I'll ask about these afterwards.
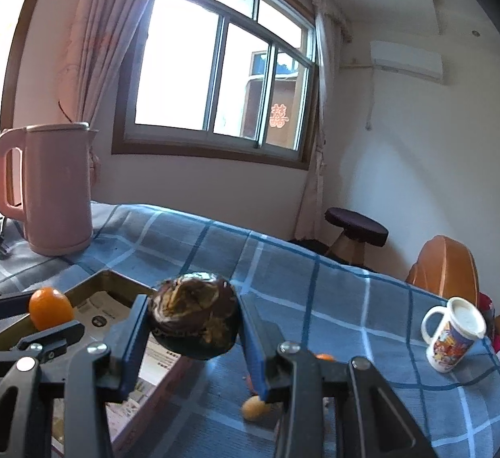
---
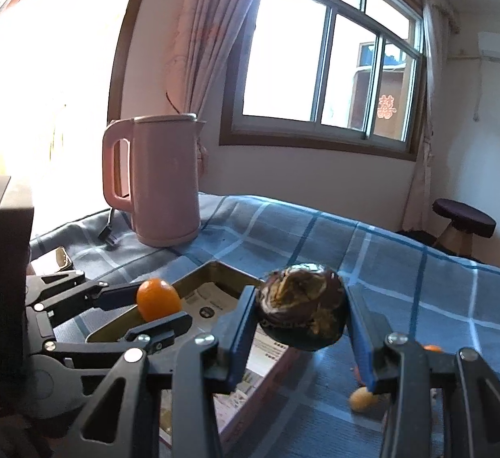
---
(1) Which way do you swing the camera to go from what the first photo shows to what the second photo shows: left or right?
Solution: Left
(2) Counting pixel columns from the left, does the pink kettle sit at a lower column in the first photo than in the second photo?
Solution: Yes
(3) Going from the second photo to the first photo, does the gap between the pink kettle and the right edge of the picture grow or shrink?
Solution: Grow
